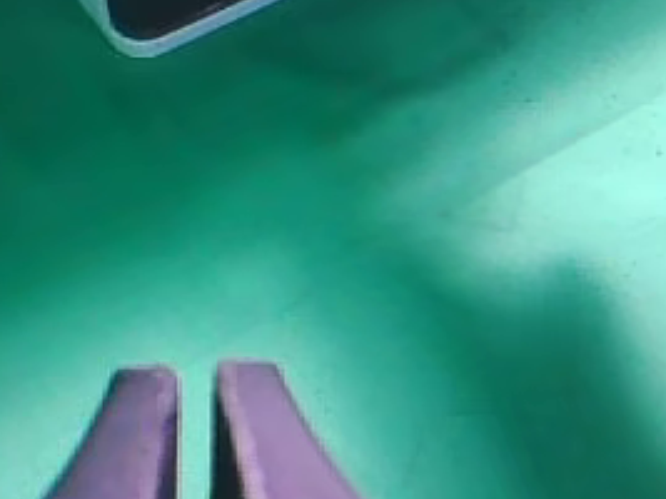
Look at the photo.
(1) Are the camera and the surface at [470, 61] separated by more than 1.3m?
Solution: no
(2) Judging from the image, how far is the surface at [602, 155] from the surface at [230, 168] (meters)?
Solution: approx 0.168m
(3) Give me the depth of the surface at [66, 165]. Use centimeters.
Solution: Its depth is about 56.7cm.
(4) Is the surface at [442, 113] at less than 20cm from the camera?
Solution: no
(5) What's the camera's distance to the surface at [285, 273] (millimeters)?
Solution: The surface at [285, 273] sits about 541mm away.
